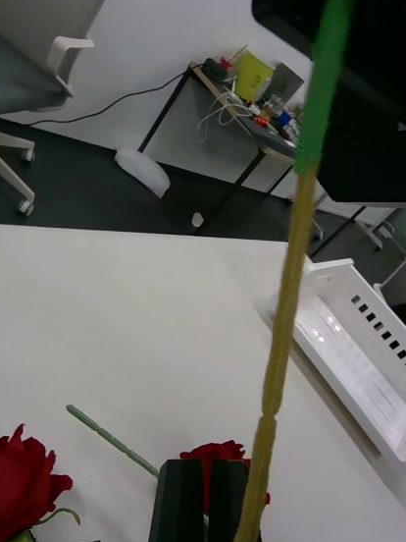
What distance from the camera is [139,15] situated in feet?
6.110

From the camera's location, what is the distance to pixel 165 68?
6.993 feet

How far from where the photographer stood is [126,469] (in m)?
0.366

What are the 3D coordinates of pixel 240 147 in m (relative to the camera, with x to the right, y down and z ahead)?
(0.280, -0.913, 2.863)

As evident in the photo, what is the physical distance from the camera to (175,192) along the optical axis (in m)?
2.564

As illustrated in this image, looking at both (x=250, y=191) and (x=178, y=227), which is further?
(x=250, y=191)

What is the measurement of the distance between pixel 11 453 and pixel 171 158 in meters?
2.557

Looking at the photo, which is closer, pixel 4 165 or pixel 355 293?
pixel 355 293

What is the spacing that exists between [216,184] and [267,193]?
2.185 feet

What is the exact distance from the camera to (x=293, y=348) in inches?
27.36

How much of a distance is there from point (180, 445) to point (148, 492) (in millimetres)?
67

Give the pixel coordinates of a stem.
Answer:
(278,377)

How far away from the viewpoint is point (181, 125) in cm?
247.5

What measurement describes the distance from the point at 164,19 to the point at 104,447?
2118 millimetres

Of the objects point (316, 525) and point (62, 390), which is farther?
point (316, 525)

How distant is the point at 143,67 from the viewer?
2070mm

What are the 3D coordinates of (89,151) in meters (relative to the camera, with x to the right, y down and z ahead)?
(-0.656, -0.692, 2.248)

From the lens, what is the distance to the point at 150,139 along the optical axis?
2443 millimetres
